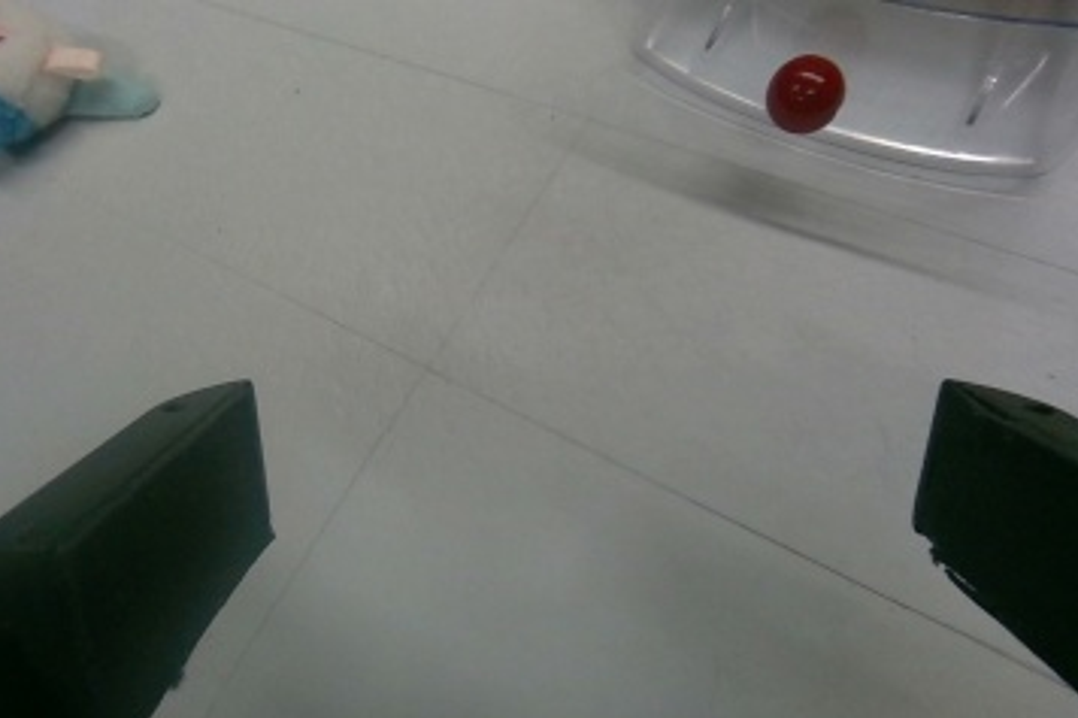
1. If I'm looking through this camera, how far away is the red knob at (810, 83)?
149mm.
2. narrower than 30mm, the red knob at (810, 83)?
Yes.
